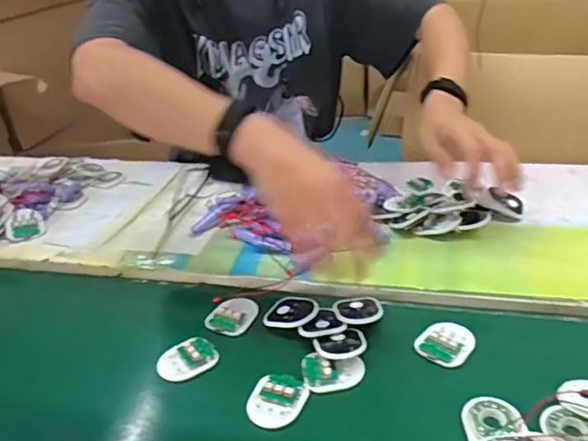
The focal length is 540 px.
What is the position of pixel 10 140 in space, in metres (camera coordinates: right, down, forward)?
(-1.016, -0.288, 1.921)

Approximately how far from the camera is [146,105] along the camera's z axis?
2.446 feet

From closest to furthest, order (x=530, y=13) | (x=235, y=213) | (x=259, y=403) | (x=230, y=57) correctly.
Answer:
(x=259, y=403) → (x=235, y=213) → (x=230, y=57) → (x=530, y=13)

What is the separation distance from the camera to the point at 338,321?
0.57 metres

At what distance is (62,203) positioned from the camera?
0.86 meters

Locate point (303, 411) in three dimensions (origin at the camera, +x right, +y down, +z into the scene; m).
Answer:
(0.009, 0.173, 0.485)

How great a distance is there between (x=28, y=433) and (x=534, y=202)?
50.40 inches

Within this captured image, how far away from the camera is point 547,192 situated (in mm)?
763

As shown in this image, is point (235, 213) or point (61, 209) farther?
point (61, 209)

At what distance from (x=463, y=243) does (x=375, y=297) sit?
14.7cm

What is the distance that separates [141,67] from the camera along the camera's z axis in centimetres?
70.8

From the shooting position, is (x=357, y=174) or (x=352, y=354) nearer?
(x=352, y=354)

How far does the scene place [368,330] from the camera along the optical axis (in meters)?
0.56

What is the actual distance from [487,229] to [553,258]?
87 mm

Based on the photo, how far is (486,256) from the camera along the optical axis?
0.64 meters

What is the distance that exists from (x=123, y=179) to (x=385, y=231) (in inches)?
19.31

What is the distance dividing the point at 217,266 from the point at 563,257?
0.43m

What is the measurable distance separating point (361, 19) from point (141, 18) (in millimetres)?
401

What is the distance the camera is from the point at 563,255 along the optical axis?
0.62 metres

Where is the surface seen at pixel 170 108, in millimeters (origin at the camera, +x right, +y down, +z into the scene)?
(-181, -165, 785)

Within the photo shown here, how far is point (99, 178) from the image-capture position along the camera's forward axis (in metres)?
0.94

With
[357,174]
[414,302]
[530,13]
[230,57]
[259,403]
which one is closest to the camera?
[259,403]
